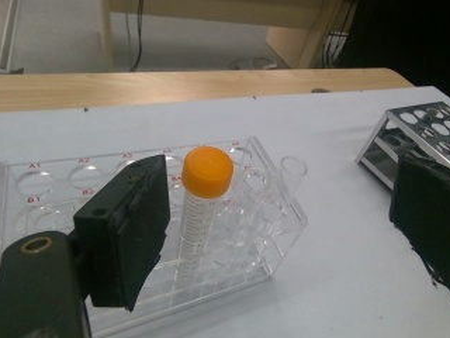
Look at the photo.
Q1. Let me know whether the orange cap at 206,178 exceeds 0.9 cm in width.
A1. yes

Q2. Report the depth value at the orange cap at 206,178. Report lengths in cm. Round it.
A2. 12

